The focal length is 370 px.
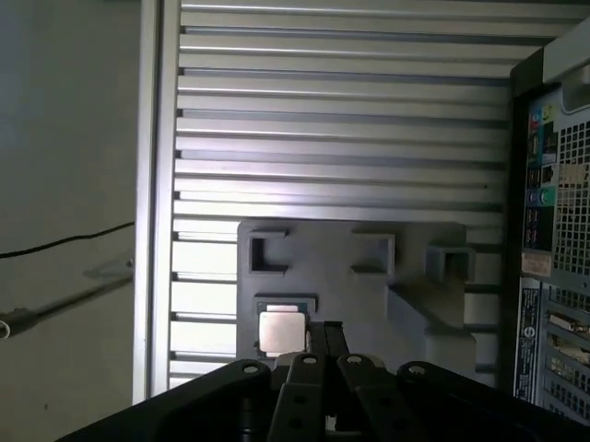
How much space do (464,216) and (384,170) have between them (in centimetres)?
8.8

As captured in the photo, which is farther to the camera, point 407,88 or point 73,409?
point 73,409

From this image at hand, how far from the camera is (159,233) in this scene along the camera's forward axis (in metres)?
0.353

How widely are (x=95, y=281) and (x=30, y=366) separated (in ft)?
1.208

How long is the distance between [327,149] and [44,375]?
1.359 m

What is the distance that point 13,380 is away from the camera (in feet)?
3.990

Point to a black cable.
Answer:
(64, 240)

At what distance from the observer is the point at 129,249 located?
118.9 centimetres

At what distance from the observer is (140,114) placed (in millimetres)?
348

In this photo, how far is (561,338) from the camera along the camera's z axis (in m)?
0.302

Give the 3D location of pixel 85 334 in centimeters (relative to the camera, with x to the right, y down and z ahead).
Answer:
(-70.0, 36.4, 120.0)

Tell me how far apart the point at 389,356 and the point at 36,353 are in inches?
52.07

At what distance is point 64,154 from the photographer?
1184 mm

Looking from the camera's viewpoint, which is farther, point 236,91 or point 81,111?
point 81,111

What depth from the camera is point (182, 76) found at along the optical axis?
1.142 ft

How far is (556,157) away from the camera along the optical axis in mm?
289

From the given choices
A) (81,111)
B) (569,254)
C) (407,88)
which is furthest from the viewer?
(81,111)

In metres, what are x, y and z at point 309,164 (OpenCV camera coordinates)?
(0.013, -0.059, 0.349)
